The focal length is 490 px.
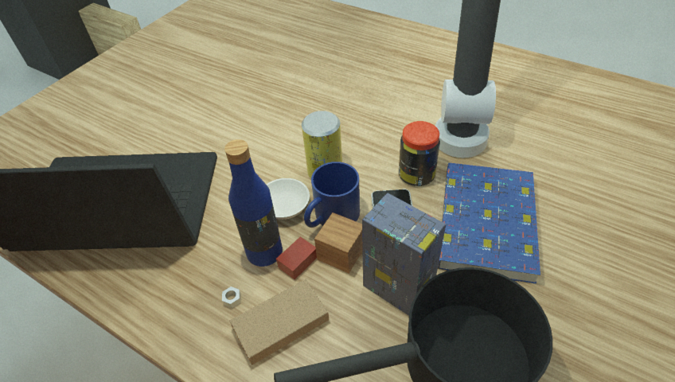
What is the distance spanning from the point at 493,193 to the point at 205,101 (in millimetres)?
643

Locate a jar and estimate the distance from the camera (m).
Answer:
(419, 153), 0.814 m

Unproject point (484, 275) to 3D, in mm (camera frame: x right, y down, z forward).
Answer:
(196, 113, 652)

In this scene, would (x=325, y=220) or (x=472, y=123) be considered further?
(x=472, y=123)

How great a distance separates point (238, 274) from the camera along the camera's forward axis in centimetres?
77.2

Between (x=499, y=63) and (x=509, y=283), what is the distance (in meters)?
0.658

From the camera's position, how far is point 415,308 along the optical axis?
2.084 feet

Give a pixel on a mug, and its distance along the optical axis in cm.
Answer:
(333,184), 84.7 cm

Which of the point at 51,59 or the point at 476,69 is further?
the point at 51,59

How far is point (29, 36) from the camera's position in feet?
7.114

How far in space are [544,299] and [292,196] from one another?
0.439 meters

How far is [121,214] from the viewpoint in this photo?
73.2 centimetres

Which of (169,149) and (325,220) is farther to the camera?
(169,149)

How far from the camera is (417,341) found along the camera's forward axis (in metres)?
0.678

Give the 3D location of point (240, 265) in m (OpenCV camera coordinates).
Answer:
(-0.155, 0.119, 0.783)

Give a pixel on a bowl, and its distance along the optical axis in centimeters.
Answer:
(288, 197), 87.0 centimeters

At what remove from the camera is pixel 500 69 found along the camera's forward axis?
1.108 meters

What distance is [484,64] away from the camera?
0.817 m

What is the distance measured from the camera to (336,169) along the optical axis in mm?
820

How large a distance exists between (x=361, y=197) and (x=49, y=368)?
108.6 centimetres

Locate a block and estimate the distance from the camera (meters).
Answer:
[297,258], 0.757 meters
